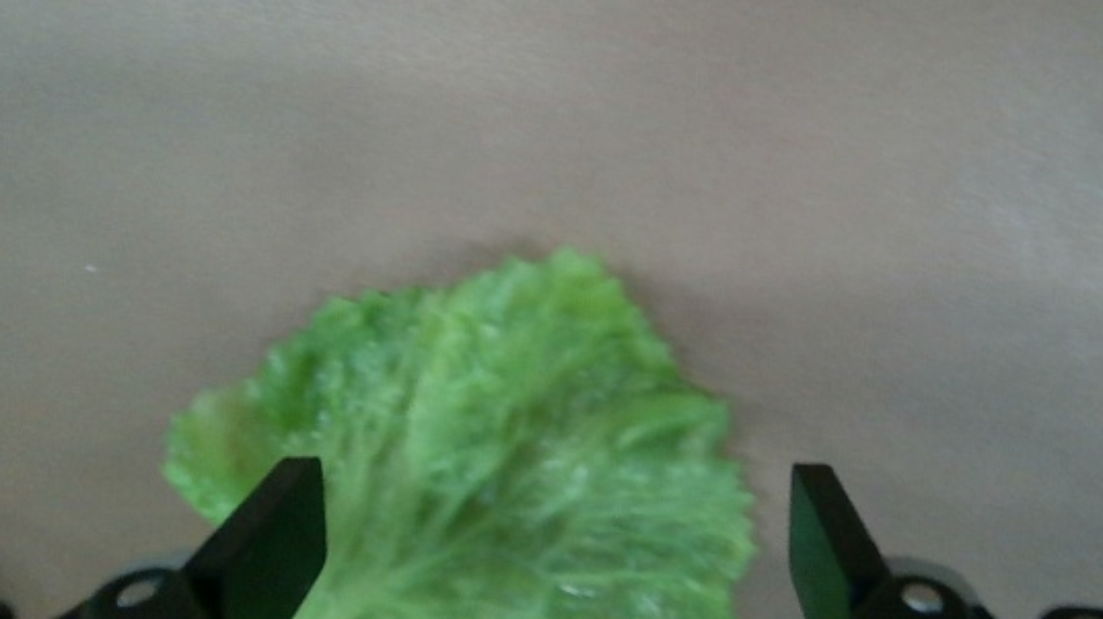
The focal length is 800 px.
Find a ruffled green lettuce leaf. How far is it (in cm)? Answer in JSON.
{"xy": [499, 457], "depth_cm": 16.9}
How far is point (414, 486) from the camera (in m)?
0.167
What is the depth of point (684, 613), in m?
0.177
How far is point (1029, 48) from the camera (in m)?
0.178
